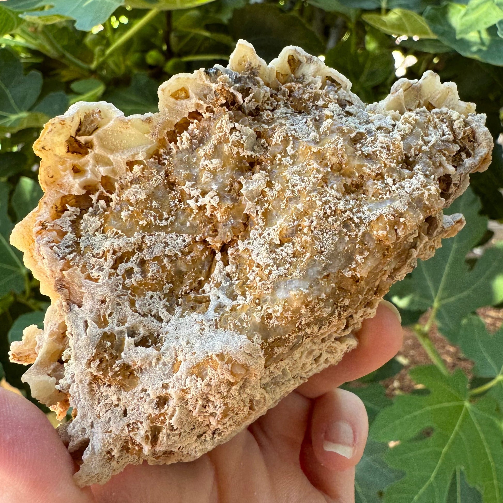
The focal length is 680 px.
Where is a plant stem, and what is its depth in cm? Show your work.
Location: (127, 36)
Opposite edges: (91, 67), (157, 9)
Span in the image = sqrt((157 - 91)^2 + (67 - 9)^2) = 88 px
Real span ≈ 5.5 cm
Depth = focal length * real span / span in the image = 680 * 5.5 / 88 = 42.5 cm
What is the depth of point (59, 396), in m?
0.305
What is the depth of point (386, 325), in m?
0.361
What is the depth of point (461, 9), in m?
0.367
